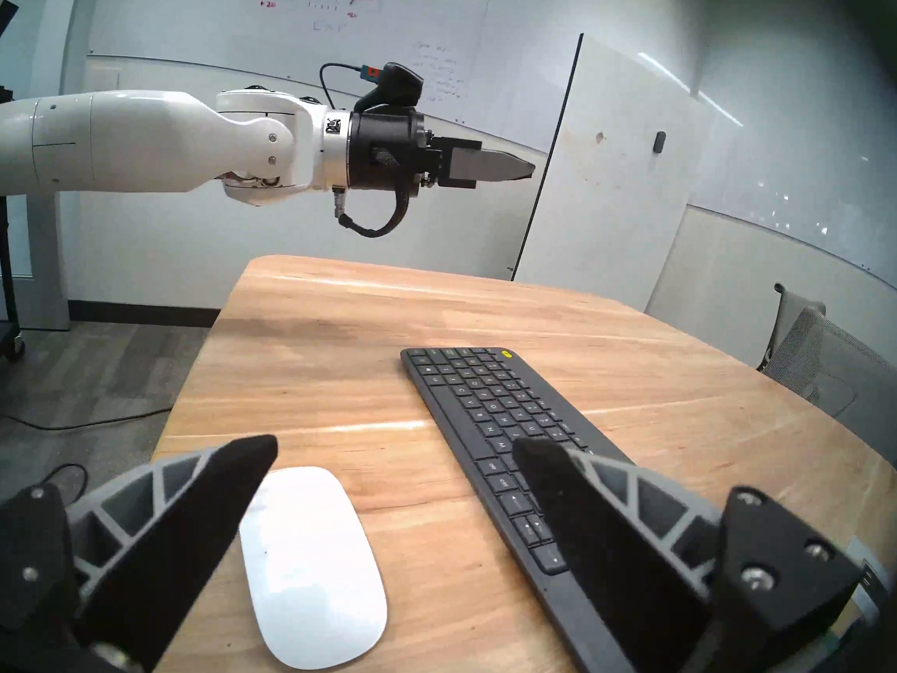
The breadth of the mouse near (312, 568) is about 6 cm.
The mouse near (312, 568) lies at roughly 16 cm from the camera.
